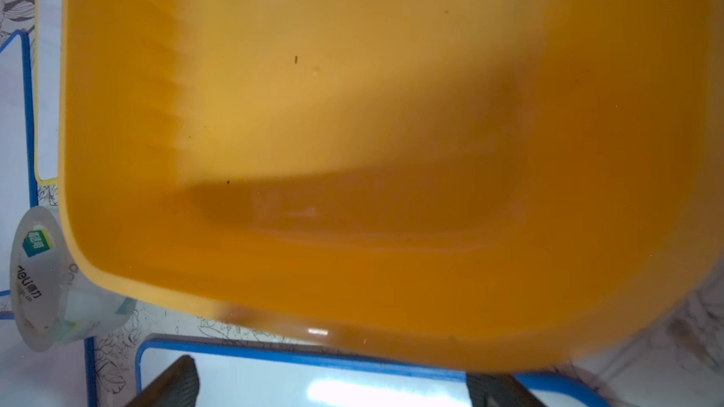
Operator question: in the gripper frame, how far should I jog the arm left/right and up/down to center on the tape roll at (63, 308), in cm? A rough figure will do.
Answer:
19 to the left and 6 down
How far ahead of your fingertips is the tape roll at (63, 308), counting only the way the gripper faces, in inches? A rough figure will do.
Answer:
3
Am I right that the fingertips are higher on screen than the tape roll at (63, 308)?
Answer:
no
